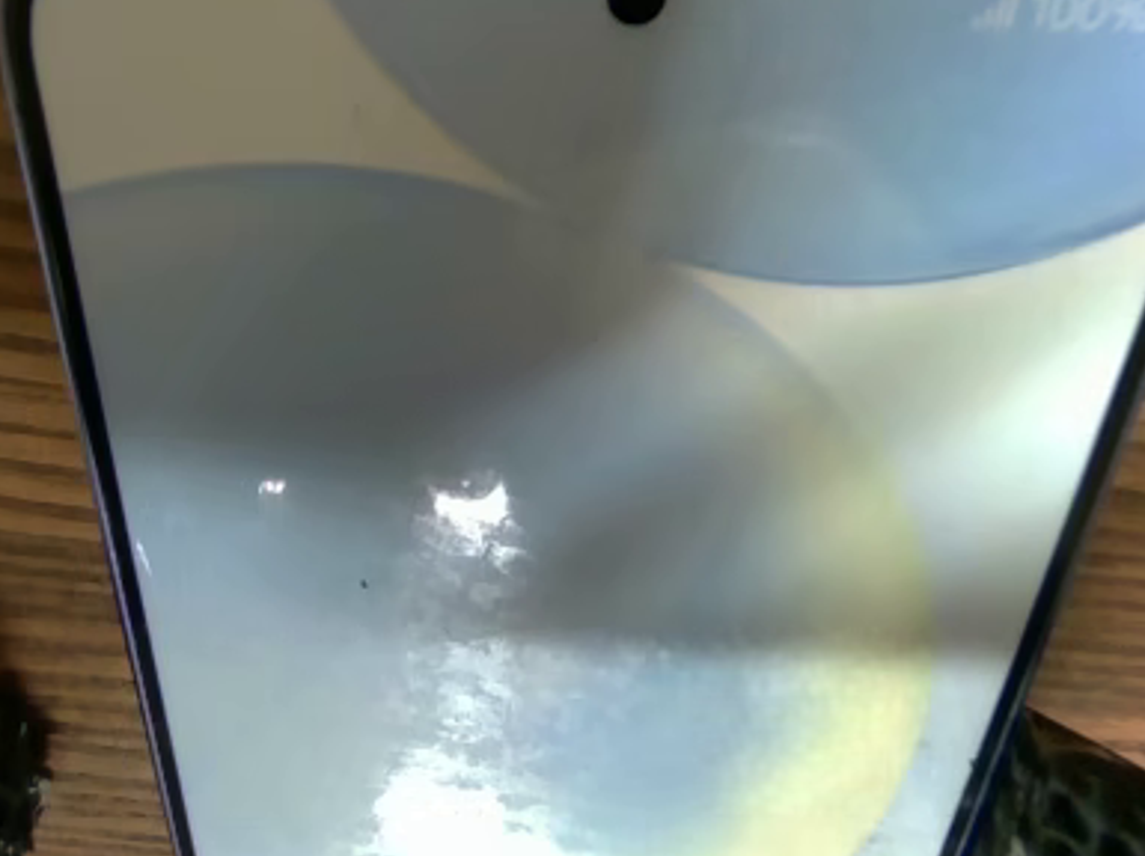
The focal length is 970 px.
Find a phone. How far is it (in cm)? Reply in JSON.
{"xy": [626, 218], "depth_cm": 6.2}
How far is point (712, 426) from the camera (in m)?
0.070
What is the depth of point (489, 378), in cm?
6.8
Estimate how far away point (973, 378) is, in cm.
6.8
